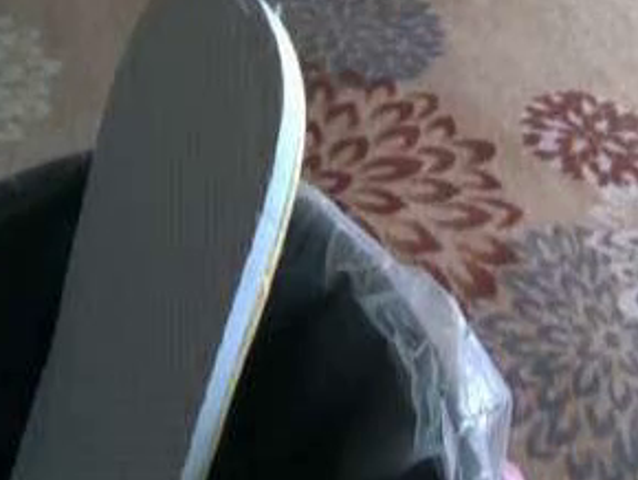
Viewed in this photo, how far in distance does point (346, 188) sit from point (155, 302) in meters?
0.733

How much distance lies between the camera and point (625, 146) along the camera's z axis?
1011 millimetres

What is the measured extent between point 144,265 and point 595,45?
3.918 ft

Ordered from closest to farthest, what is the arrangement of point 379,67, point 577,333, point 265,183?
1. point 265,183
2. point 577,333
3. point 379,67

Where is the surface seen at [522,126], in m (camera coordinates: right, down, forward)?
(0.302, -0.125, 1.042)

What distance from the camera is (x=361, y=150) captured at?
3.244 feet

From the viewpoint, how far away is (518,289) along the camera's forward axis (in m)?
0.798

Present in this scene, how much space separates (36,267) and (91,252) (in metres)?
0.036

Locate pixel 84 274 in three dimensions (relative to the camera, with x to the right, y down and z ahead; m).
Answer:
(-0.069, 0.008, 0.231)

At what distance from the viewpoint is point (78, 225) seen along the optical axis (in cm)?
23.9

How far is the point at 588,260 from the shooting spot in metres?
0.831

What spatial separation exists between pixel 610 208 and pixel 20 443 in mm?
810

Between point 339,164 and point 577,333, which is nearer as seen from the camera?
point 577,333

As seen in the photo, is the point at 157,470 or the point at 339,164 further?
the point at 339,164

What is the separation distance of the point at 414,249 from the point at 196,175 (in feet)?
2.176

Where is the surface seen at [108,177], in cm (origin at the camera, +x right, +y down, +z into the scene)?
(-6.1, -1.3, 22.8)

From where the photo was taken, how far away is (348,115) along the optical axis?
1049 millimetres

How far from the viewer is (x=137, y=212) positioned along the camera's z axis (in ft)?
0.699

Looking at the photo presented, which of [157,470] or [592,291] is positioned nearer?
[157,470]

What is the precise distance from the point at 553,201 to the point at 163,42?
78.1 cm

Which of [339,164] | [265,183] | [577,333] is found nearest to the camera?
[265,183]

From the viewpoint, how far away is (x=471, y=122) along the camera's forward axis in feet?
3.431

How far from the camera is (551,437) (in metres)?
0.655
